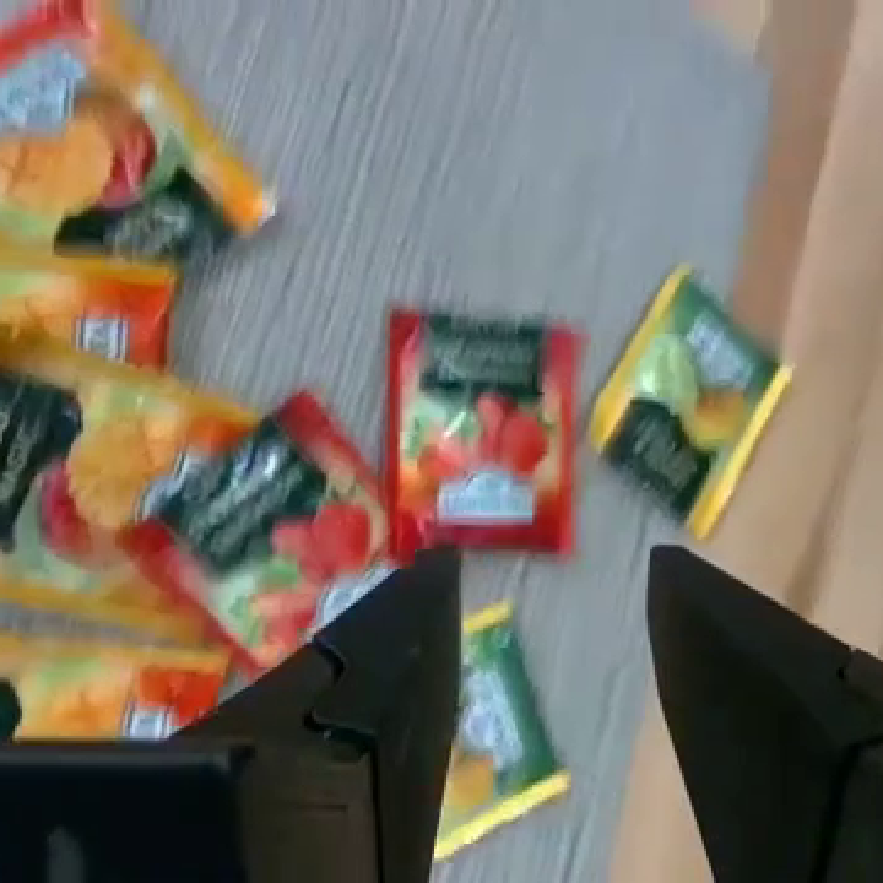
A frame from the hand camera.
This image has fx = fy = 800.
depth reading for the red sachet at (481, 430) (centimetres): 25.4
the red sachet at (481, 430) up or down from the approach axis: down
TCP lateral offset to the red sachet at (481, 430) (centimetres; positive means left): 1.6
